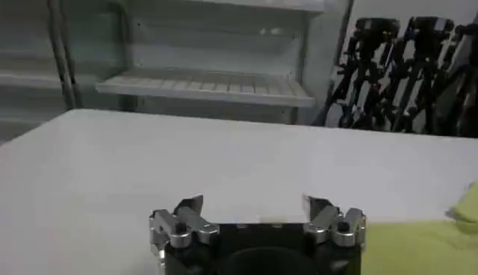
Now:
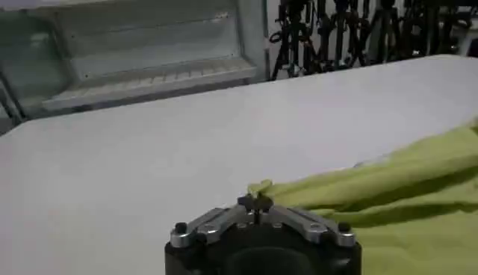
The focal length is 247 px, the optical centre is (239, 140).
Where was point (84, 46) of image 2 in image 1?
[146, 36]
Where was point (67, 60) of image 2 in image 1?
[127, 45]
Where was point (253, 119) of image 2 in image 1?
[316, 180]
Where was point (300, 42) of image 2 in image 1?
[366, 83]
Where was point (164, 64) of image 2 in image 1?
[217, 70]
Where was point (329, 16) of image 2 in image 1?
[404, 61]
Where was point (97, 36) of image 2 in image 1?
[161, 29]
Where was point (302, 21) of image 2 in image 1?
[375, 60]
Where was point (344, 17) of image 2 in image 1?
[422, 66]
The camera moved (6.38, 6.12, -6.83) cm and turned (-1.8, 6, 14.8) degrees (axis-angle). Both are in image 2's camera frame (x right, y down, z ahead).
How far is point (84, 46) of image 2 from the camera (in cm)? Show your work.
In image 1: (146, 36)
Lens distortion: small
Corrected for the turn = (146, 36) rotated by (1.8, -6, -14.8) degrees = (87, 54)
Parallax in y = 54 − 46 = 8 px, too small to triangulate
Depth ≈ 124.5 cm
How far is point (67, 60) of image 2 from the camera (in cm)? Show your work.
In image 1: (127, 45)
Lens distortion: small
Corrected for the turn = (127, 45) rotated by (1.8, -6, -14.8) degrees = (69, 68)
Parallax in y = 68 − 60 = 8 px, too small to triangulate
Depth ≈ 124.4 cm
